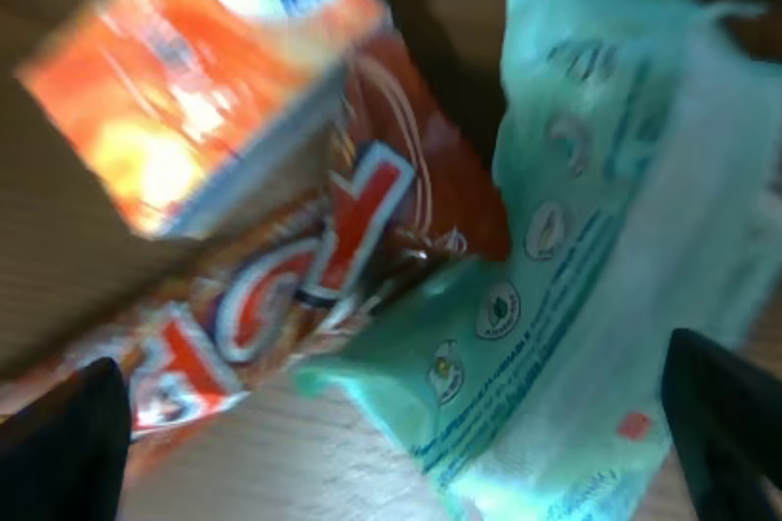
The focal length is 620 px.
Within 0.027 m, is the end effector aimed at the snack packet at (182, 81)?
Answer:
No.
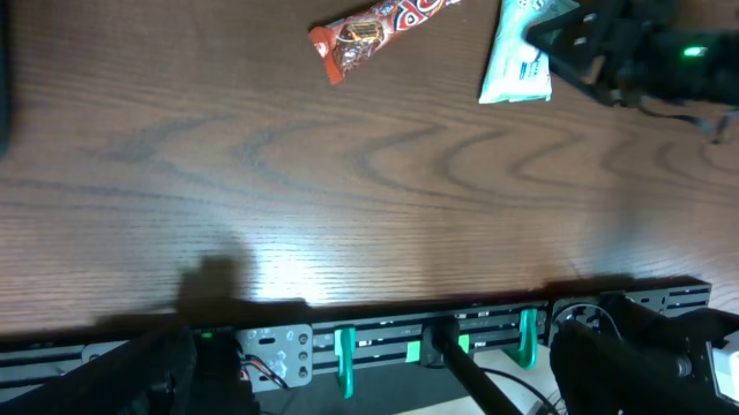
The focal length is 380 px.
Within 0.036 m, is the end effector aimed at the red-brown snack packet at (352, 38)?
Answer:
No.
